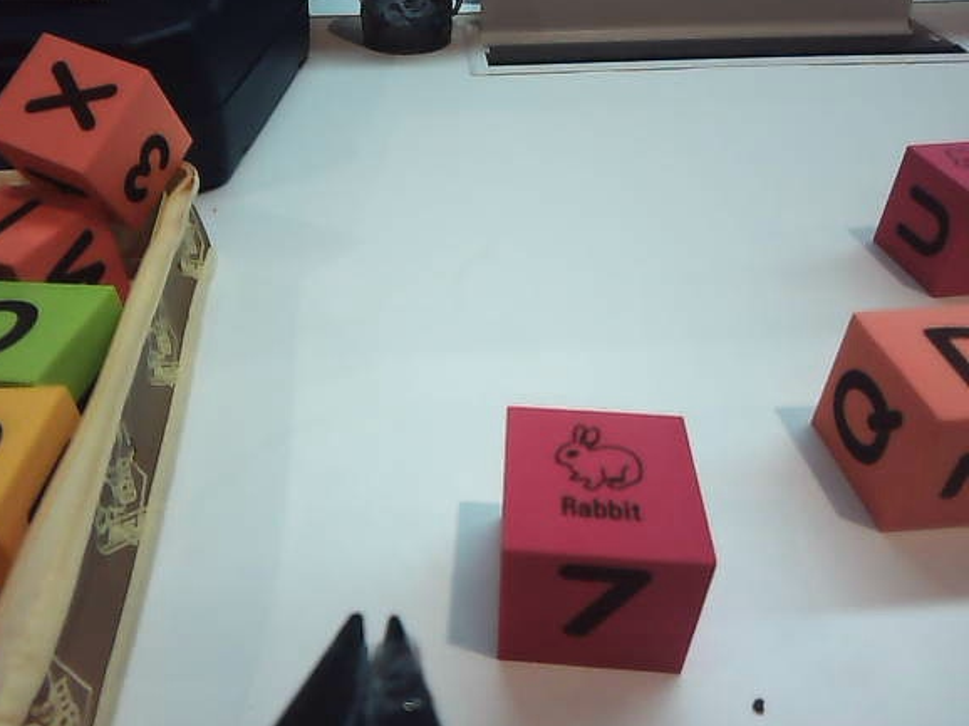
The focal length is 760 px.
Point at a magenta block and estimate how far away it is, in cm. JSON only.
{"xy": [606, 552], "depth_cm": 18.3}
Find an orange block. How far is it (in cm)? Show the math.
Pixel: (892, 413)
Edge pixels: (891, 311), (891, 528)
Span in the image = 528 - 311 = 217 px
Physical span ~ 7.1 cm
Depth = focal length * physical span / span in the image = 760 * 7.1 / 217 = 24.9 cm
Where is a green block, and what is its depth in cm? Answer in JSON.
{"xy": [17, 334], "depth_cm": 24.7}
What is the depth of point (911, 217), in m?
0.355
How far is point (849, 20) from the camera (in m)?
0.656
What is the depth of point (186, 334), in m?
0.324
